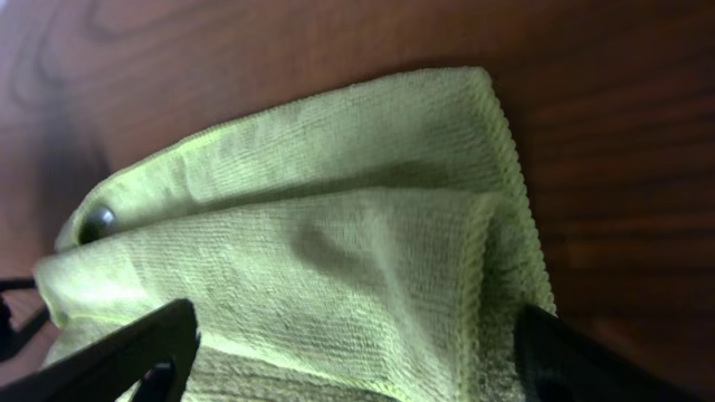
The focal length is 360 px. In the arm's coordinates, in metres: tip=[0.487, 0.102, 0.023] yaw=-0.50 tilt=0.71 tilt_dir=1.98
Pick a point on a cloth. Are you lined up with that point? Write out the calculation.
Cloth: pixel (329, 218)
Spot straight below the gripper: (367, 324)
Error right in the picture ≈ -0.013 m
Error up in the picture ≈ 0.028 m
Picture right, in the arm's axes = (cos(yaw), sin(yaw)) = (cos(-0.50), sin(-0.50)) = (0.878, -0.479)
Picture up, in the arm's axes = (-sin(yaw), cos(yaw)) = (0.479, 0.878)
Move = error right × picture right + error up × picture up = -0.013 × (0.878, -0.479) + 0.028 × (0.479, 0.878) = (0.002, 0.031) m
Goal = tip + move = (0.487, 0.102) + (0.002, 0.031) = (0.489, 0.133) m
Distance to move = √(0.002² + 0.031²) = 0.031 m
Lined up (within 0.02 m)? 0.031 ≥ 0.02, so no
